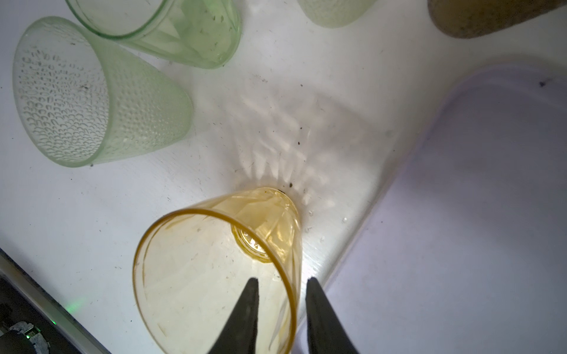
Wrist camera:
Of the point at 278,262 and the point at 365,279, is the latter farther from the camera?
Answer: yes
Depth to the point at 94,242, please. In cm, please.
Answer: 23.3 cm
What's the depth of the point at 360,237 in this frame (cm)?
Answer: 15.6 cm
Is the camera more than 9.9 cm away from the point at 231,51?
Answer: yes
